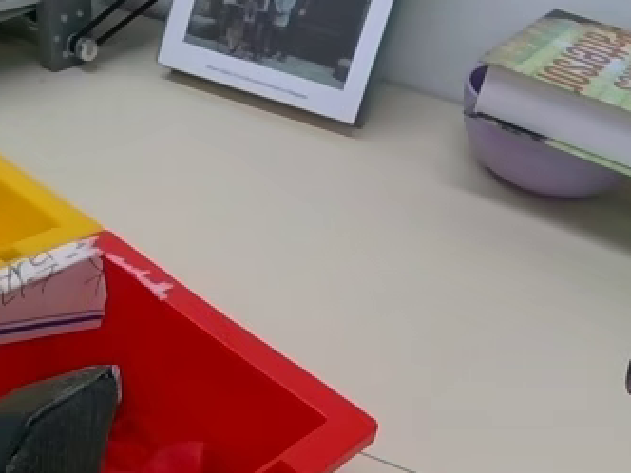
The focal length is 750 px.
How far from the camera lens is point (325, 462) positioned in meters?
0.196

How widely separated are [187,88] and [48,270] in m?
0.371

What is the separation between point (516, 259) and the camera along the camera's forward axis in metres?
0.460

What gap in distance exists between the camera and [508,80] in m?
0.464

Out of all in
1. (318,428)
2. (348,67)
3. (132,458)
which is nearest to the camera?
(318,428)

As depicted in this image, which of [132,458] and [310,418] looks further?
[132,458]

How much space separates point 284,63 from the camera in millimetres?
566

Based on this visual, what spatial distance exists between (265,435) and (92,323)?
0.080 m

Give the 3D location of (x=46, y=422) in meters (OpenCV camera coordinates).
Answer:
(-0.028, 0.020, 0.076)

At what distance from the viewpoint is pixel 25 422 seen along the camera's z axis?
0.243 feet

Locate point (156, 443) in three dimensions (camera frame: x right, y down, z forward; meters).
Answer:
(-0.058, 0.075, 0.264)

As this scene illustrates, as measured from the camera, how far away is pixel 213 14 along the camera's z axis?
57.9cm

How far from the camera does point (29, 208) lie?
0.282 metres

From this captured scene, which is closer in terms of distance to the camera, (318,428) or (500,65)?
(318,428)

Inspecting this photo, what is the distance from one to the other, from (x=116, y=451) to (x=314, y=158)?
30.3cm

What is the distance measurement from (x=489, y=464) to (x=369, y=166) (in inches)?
10.61

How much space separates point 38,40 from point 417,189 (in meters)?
0.301

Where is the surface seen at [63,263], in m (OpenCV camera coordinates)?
(-0.084, 0.009, 0.248)

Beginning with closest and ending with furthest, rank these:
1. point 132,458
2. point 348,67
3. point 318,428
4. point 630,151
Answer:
point 318,428 → point 132,458 → point 630,151 → point 348,67

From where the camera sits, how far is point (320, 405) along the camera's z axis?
212 millimetres

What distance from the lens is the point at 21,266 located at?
24.3cm

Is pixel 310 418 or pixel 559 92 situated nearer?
pixel 310 418

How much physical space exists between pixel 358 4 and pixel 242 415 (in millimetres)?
396
